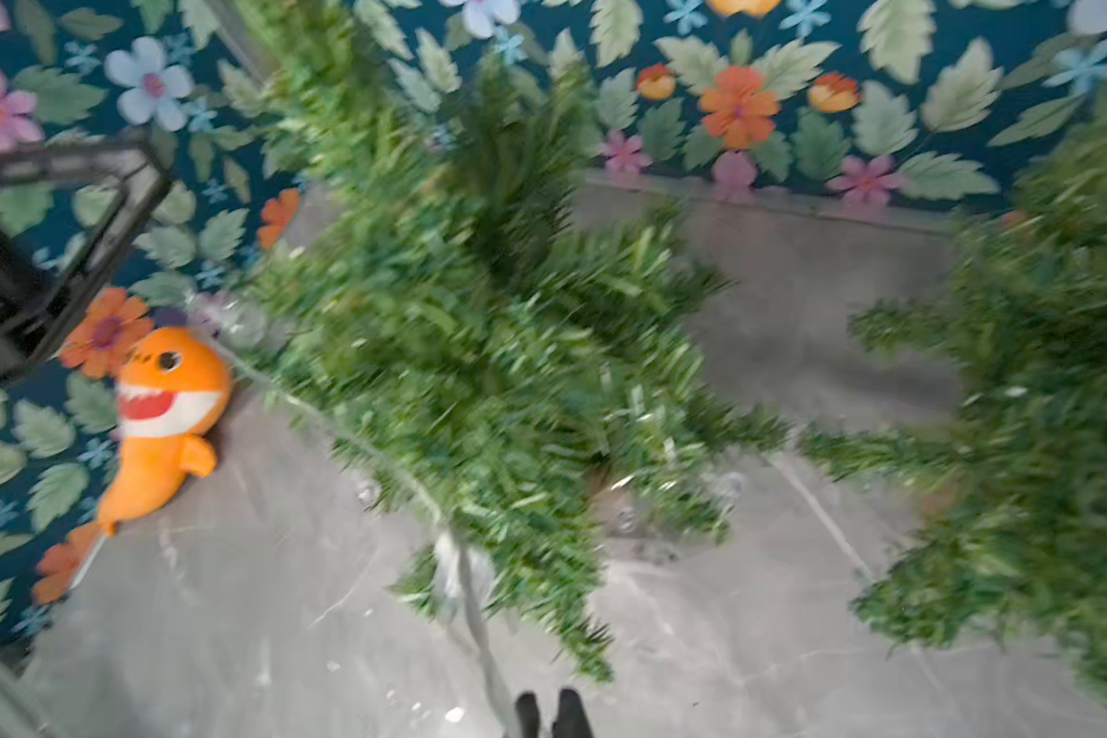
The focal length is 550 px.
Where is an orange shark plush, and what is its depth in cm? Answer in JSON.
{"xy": [173, 382], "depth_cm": 57.7}
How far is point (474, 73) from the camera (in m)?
0.600
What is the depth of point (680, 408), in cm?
23.2
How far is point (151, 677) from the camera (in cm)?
55.5
